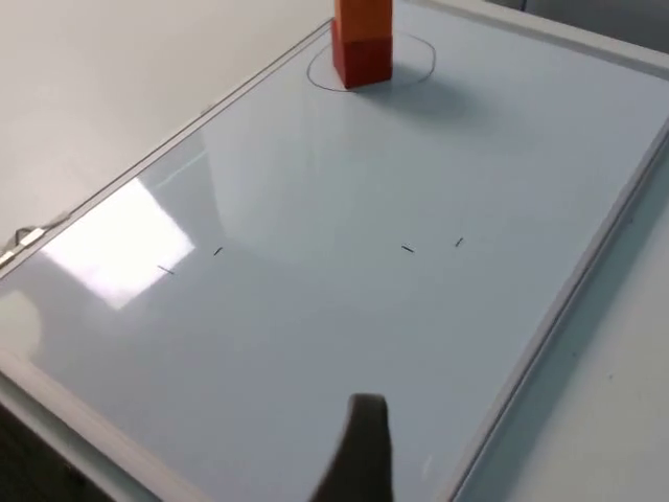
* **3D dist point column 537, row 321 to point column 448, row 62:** 334 mm
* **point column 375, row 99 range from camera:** 631 mm
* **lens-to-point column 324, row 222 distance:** 524 mm
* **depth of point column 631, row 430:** 404 mm
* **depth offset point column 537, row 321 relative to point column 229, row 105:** -185 mm
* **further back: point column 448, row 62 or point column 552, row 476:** point column 448, row 62
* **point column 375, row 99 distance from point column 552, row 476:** 391 mm
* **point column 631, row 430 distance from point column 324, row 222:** 268 mm
